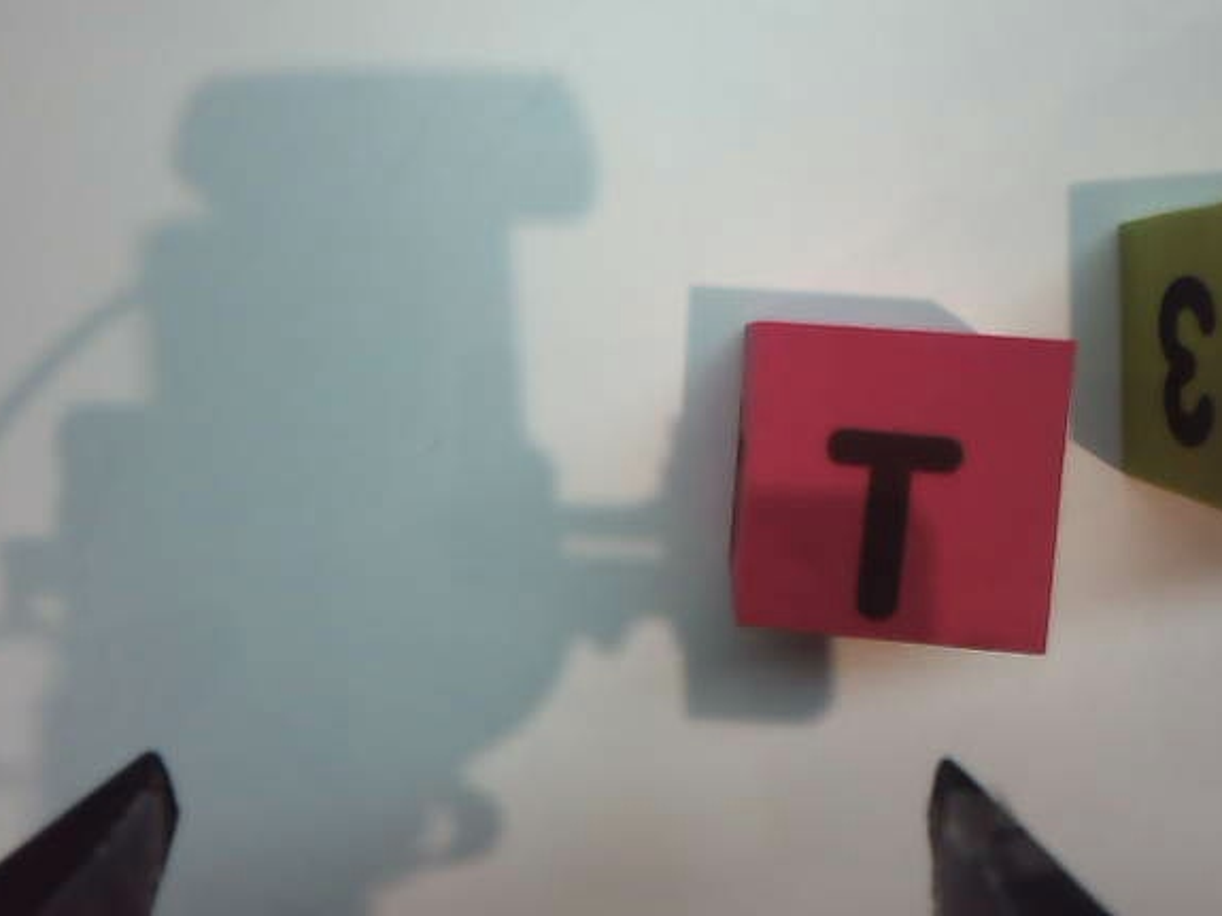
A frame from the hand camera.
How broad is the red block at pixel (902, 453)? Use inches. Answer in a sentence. A gripper closing on the red block at pixel (902, 453) needs an opening of about 1.9 inches.
